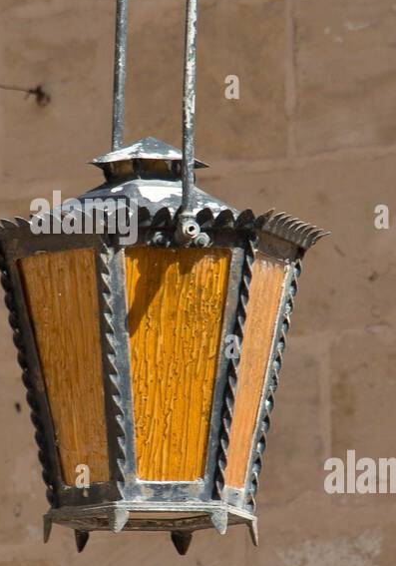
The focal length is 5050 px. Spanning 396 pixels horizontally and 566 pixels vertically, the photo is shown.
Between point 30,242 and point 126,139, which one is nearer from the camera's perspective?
point 30,242

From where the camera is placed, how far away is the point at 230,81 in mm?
11448

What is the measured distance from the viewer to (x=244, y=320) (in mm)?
6812

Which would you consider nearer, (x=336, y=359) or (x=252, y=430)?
(x=252, y=430)

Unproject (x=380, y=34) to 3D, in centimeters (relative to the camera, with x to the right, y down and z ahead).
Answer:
(41, -56, 1132)

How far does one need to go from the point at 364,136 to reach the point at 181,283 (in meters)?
4.53

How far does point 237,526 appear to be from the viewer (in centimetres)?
1141

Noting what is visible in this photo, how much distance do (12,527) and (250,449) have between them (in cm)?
456

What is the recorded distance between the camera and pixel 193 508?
6639mm

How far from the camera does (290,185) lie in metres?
11.3

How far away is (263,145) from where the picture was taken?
11.3 meters

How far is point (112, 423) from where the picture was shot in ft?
21.8

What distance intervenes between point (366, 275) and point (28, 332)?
13.7ft

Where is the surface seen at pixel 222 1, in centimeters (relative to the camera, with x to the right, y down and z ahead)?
(6, -64, 1152)

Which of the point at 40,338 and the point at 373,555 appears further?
the point at 373,555

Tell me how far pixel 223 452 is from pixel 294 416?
173 inches

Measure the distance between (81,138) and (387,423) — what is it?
3.78 ft

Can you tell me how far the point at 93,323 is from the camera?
6.73m

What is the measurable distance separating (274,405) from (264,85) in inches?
29.1

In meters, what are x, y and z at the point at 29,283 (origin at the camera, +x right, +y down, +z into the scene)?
(-0.23, 0.00, 6.93)

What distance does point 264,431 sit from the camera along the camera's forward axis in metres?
7.01
